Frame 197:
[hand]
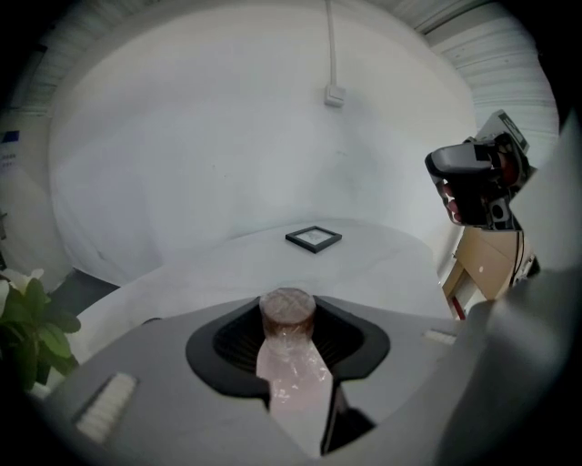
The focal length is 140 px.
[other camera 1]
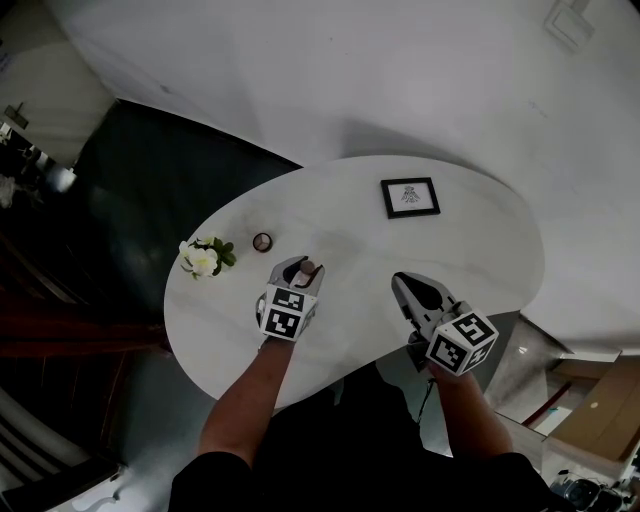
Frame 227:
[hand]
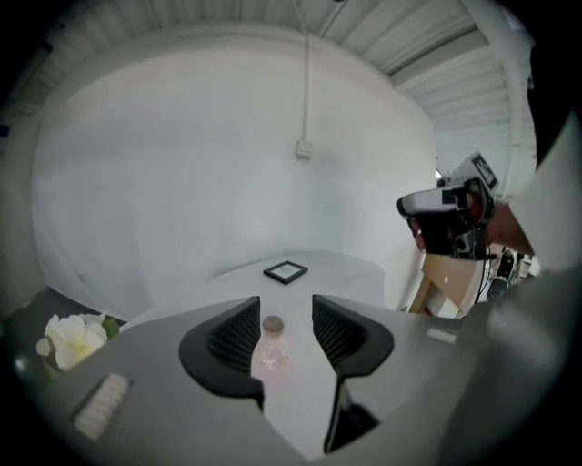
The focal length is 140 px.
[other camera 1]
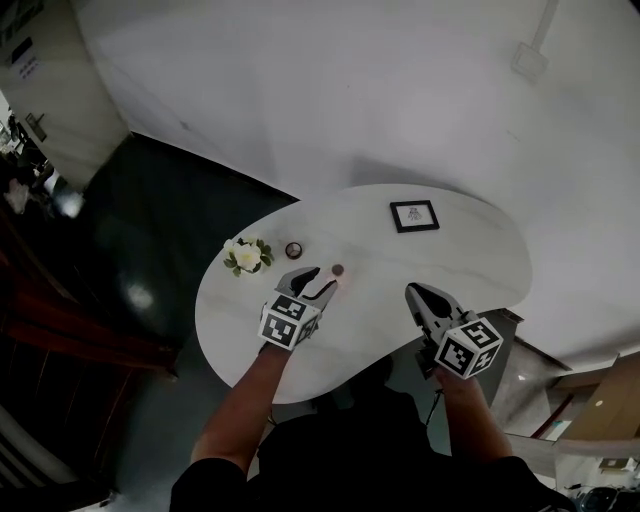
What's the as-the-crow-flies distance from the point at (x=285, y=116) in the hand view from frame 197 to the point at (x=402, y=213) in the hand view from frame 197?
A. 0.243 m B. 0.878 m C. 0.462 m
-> B
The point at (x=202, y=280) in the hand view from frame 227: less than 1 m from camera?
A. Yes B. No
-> A
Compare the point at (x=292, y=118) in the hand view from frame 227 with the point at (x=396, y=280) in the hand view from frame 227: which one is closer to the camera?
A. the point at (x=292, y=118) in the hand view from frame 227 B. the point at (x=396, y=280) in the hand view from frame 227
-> A
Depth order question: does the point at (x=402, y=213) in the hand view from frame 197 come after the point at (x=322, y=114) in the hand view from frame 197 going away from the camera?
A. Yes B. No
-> A
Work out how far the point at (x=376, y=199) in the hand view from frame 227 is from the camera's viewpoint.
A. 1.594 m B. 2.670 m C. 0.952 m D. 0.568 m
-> C
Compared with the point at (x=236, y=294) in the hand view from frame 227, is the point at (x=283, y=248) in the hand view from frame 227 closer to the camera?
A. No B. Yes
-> A
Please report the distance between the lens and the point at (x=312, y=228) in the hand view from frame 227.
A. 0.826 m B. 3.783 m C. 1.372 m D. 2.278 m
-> A
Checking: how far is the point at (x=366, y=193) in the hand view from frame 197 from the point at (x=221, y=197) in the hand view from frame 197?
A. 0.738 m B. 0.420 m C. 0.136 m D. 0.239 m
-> A
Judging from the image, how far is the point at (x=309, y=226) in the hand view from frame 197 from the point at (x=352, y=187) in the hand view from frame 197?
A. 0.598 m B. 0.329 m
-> B
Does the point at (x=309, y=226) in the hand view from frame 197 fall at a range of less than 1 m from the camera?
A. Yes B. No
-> A
